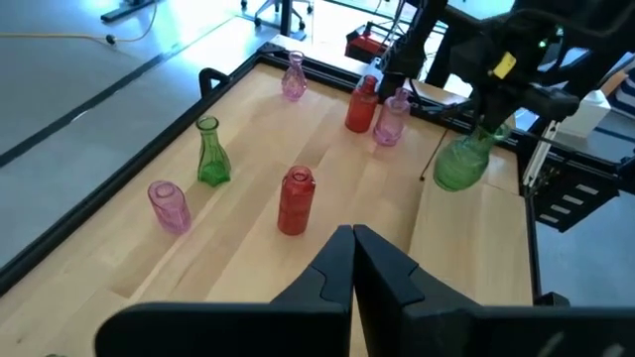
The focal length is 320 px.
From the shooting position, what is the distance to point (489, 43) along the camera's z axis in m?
0.371

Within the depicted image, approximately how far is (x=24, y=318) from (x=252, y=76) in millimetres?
654

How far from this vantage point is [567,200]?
81.4 centimetres

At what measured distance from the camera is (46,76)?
6.476ft

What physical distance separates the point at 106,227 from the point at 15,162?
1.566m

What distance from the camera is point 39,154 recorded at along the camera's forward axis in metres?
1.606

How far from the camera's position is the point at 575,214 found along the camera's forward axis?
828 mm

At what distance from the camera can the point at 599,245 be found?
176.1cm

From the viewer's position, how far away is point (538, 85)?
0.381 metres

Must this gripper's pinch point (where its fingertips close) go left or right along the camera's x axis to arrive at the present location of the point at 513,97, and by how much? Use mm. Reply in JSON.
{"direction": "right", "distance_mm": 226}

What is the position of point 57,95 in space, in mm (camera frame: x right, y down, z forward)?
(-1564, -511, 1888)

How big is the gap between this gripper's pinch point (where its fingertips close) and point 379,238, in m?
0.018

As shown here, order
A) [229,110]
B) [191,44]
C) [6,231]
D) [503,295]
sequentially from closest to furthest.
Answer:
[503,295] → [229,110] → [6,231] → [191,44]

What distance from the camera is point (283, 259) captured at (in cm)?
52.2

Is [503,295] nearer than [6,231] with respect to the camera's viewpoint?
Yes

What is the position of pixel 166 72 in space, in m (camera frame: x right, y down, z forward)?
(-1.053, -0.744, 2.182)

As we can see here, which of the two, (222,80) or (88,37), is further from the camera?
(88,37)

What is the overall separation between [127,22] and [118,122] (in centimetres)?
120.6

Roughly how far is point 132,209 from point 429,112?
2.270 ft

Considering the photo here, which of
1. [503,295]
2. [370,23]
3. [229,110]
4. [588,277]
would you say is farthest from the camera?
[370,23]

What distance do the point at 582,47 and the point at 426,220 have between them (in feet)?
1.070

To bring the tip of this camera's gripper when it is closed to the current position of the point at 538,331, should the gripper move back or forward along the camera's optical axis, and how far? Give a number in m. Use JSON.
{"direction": "back", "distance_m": 0.075}

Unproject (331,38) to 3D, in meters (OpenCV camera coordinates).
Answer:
(0.101, -1.235, 2.756)

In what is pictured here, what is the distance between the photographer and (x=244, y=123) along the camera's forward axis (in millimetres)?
718

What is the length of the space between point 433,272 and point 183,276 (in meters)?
0.381

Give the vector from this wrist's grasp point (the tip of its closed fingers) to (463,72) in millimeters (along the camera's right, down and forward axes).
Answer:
(164, -151, 276)

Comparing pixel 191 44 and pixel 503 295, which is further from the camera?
pixel 191 44
